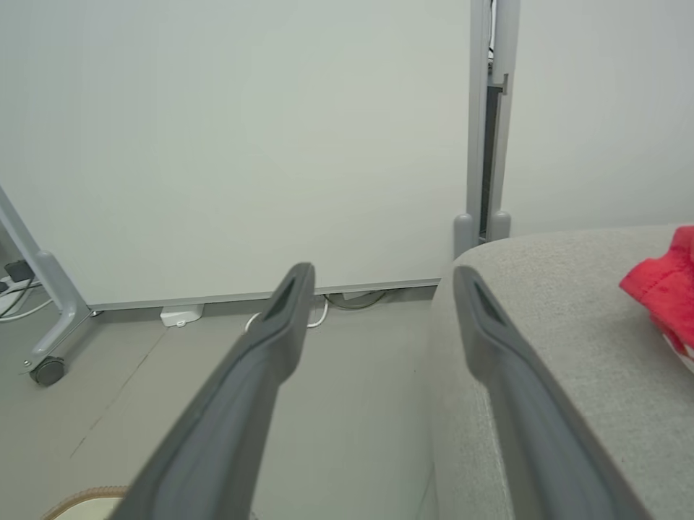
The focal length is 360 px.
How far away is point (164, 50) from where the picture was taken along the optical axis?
0.60 m

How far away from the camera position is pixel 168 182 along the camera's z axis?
73.2 centimetres

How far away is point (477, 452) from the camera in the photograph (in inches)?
9.35

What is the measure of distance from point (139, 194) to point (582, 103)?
85.3 cm

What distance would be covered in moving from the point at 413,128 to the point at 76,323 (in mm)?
909

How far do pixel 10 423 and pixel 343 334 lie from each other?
2.278ft

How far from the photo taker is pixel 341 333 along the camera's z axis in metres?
0.82

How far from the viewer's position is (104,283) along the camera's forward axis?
0.90m

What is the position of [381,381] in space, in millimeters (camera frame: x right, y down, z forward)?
(66, 237, 686)

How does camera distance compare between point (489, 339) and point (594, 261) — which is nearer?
point (489, 339)

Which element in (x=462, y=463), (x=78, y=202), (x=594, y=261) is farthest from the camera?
(x=78, y=202)

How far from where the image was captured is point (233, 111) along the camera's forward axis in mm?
644

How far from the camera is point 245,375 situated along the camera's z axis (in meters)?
0.07

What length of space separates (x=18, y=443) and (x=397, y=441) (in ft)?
2.37

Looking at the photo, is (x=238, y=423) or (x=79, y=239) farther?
(x=79, y=239)

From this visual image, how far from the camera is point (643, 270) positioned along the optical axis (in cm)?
21.1

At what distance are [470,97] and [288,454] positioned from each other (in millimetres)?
679

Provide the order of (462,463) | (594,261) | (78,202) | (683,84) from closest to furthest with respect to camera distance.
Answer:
(462,463) < (594,261) < (683,84) < (78,202)

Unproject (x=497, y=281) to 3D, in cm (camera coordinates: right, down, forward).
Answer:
(15.2, 2.2, 34.5)

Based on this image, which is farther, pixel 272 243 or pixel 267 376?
pixel 272 243

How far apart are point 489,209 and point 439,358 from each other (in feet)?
1.43

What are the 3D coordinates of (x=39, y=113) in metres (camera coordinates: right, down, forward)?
(-0.563, -0.270, 0.681)

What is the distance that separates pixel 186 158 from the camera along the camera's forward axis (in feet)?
2.30
